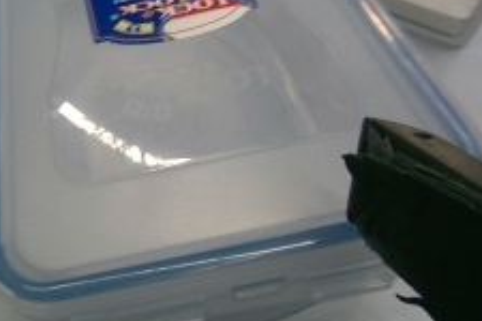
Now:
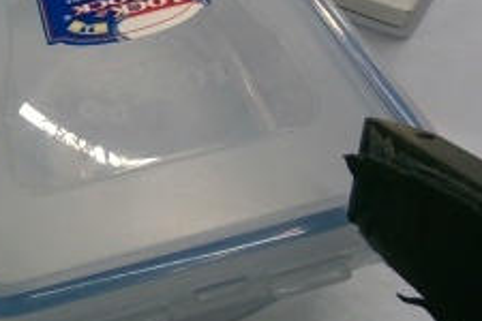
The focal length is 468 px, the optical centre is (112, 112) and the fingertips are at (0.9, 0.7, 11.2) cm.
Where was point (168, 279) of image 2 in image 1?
[200, 276]
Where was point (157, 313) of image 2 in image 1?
[193, 308]
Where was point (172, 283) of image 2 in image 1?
[204, 280]
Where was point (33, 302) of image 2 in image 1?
[72, 290]
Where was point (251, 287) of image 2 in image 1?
[288, 289]
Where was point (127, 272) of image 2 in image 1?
[159, 268]
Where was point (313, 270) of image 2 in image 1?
[353, 276]
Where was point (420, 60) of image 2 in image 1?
[476, 71]
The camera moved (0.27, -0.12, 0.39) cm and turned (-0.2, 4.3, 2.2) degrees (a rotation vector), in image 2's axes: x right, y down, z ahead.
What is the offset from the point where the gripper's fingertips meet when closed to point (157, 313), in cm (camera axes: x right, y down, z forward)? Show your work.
In image 1: (193, 308)
Lens distortion: small
Without the rotation = (193, 308) rotated by (0.2, -4.3, -2.2) degrees = (164, 301)
Parallax in y = 301 - 313 = -12 px
Pixels from centre = 301 - 112 = 189 px
Depth = (focal length * move down - pixels from centre * move ahead) / parallax = (468 * (-0.12) - 189 * 0.39) / (-12) = (-56.16 - 73.71) / (-12) = -129.87 / (-12) = 10.8 cm
Right of the camera = (x - centre x) * depth / focal length = (157 - 112) * 10.8 / 468 = 1.0 cm
Down from the camera = (y - centre y) * depth / focal length = (313 - 112) * 10.8 / 468 = 4.6 cm
Offset = (right, down, depth) - fingertips = (1.0, 4.6, 10.8) - (0.9, 0.7, 11.2) = (0.1, 3.9, -0.4) cm
If I closed now, would that point be between the fingertips? no
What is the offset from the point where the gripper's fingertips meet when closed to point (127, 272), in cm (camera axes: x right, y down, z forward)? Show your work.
In image 1: (159, 268)
Lens distortion: small
Without the rotation = (159, 268) rotated by (0.2, -4.3, -2.2) degrees = (130, 264)
Parallax in y = 264 - 272 = -8 px, too small to triangulate
Depth ~ 10.1 cm
Right of the camera = (x - centre x) * depth / focal length = (127 - 112) * 10.1 / 468 = 0.3 cm
Down from the camera = (y - centre y) * depth / focal length = (272 - 112) * 10.1 / 468 = 3.5 cm
Offset = (right, down, depth) - fingertips = (0.3, 3.5, 10.1) - (0.9, 0.7, 11.2) = (-0.6, 2.8, -1.1) cm
If I closed now, would that point be between the fingertips? no
